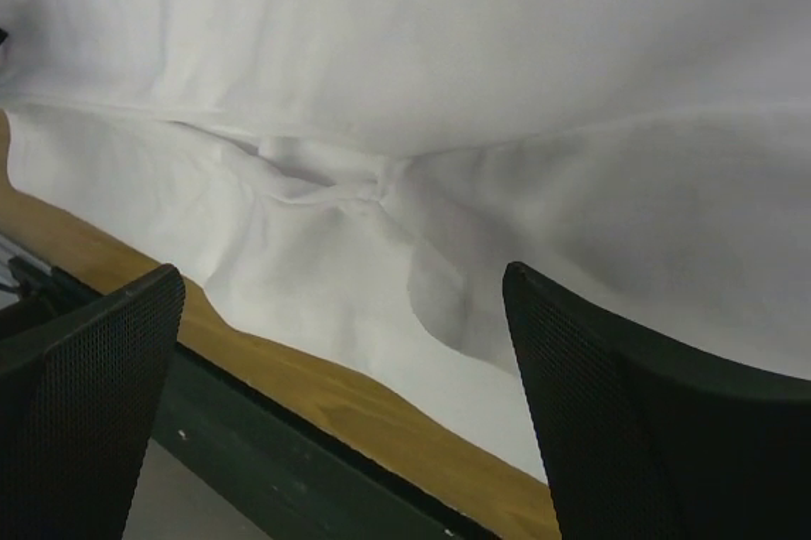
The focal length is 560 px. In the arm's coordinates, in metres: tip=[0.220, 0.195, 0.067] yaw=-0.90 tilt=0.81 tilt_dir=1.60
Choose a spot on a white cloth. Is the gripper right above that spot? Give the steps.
White cloth: pixel (344, 88)
Spot straight below the gripper: (450, 208)
Gap right in the image ≈ -0.044 m
Gap up in the image ≈ 0.036 m
Image right, in the arm's axes = (cos(yaw), sin(yaw)) = (cos(-0.90), sin(-0.90)) = (0.622, -0.783)
Image up, in the arm's axes = (-sin(yaw), cos(yaw)) = (0.783, 0.622)
Move = gap right * image right + gap up * image up = -0.044 * (0.622, -0.783) + 0.036 * (0.783, 0.622) = (0.001, 0.057) m
Goal = tip + move = (0.220, 0.195) + (0.001, 0.057) = (0.221, 0.252) m
Distance to move = sqrt(0.001^2 + 0.057^2) = 0.057 m
Lined up (within 0.02 m)? 0.057 >= 0.02, so no
